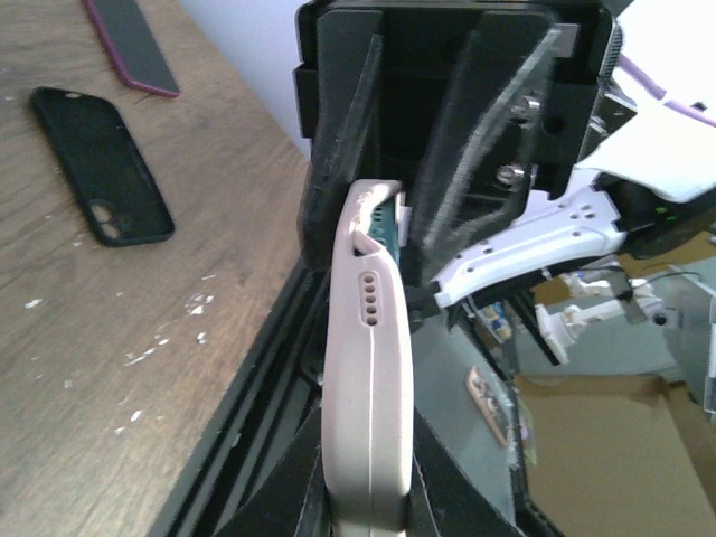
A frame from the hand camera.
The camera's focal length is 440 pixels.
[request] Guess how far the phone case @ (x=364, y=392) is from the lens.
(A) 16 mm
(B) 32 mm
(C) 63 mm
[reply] C
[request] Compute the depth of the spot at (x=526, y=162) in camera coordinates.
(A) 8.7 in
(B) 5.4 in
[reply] B
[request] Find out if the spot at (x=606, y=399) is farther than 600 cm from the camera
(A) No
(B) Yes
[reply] A
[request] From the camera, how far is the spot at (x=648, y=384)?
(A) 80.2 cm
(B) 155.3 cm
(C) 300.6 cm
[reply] C
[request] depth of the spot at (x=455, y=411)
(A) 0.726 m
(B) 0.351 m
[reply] A
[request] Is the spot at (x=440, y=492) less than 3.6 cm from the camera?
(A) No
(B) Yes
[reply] A
